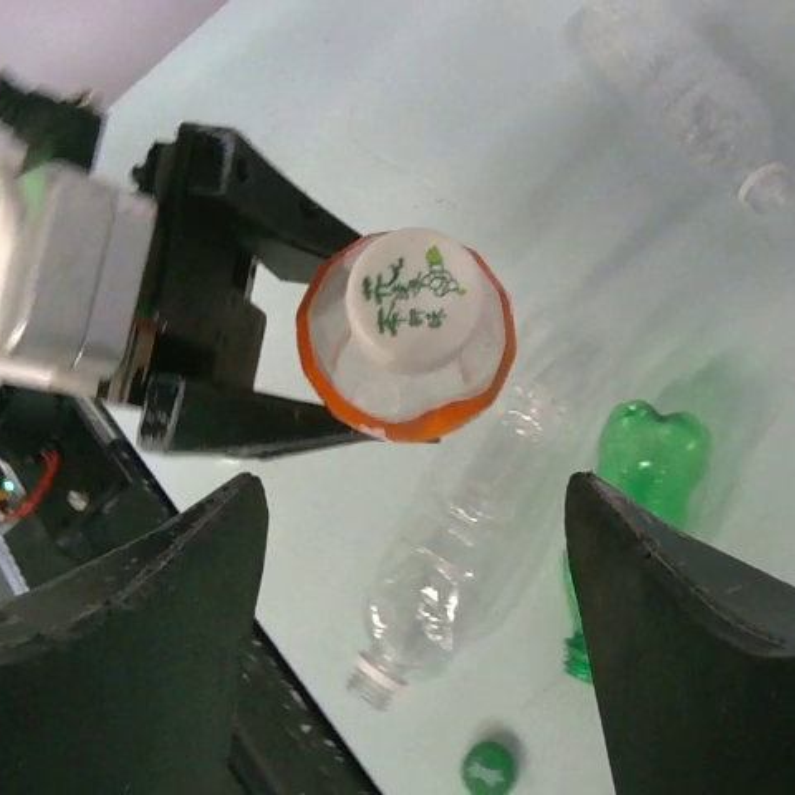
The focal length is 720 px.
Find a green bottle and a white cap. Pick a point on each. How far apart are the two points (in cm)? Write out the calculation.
Green bottle: pixel (651, 448), depth ≈ 39.4 cm
White cap: pixel (418, 282), depth ≈ 14.9 cm
Difference across the image ≈ 13.9 cm
Depth difference = 39.4 − 14.9 = 24.5 cm
Straight-line distance = √(difference across the image² + depth difference²) = √(13.9² + 24.5²) = 28.2 cm
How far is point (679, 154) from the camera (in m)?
0.52
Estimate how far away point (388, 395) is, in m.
0.19
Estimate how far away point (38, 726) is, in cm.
6.2
